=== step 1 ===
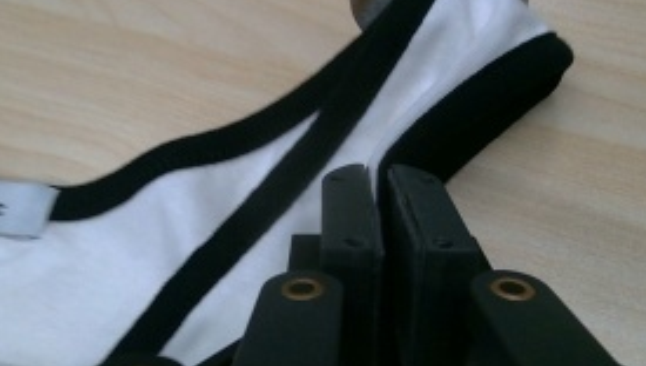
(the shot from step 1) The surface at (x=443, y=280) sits 73 millimeters from the camera.
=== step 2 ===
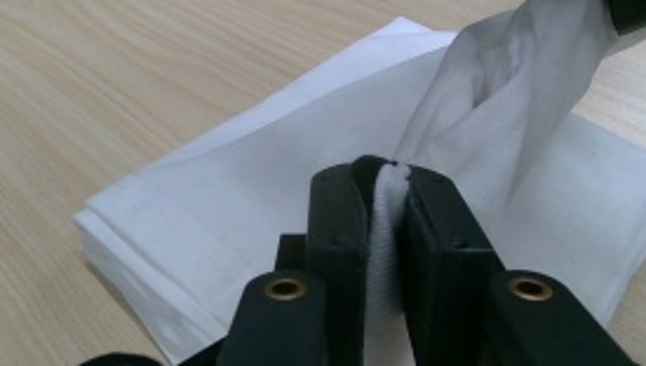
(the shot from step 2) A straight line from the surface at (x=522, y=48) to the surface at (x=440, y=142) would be 44 millimeters long.
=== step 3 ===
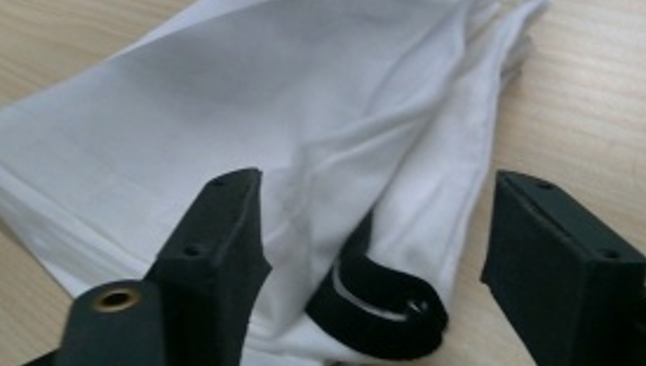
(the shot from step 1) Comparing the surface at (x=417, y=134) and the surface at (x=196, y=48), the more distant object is the surface at (x=196, y=48).
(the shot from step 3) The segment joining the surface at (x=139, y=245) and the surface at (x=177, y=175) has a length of 30 millimeters.
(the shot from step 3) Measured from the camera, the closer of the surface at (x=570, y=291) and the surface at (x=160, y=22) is the surface at (x=570, y=291).
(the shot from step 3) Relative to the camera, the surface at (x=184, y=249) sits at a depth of 73 millimeters.
